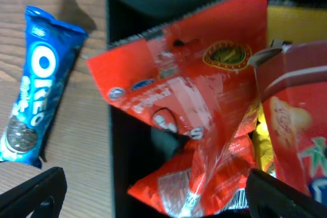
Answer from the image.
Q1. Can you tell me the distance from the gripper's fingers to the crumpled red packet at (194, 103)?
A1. 43 millimeters

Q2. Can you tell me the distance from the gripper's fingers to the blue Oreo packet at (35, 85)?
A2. 161 millimeters

